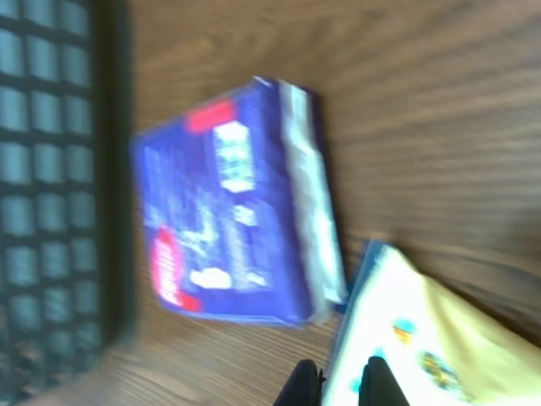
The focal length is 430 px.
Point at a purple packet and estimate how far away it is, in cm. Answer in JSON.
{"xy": [239, 222], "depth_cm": 22.8}
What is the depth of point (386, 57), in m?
0.231
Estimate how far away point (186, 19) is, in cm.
32.1
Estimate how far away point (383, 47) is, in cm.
23.1
